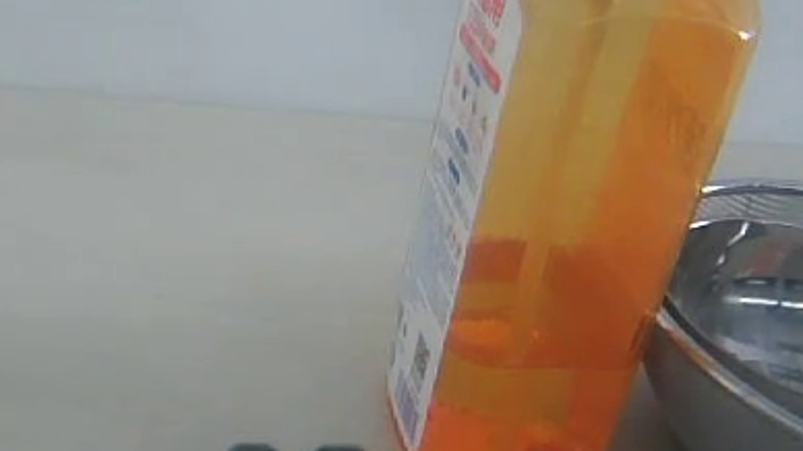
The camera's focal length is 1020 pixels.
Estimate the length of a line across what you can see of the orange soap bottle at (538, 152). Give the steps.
Real size ≈ 9.4 cm
Opposite edges: (435, 126), (698, 194)
Size in the image = √((698 − 435)² + (194 − 126)²) = 272 px
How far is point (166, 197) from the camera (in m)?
0.557
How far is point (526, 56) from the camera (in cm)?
29.6
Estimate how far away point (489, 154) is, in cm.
31.6
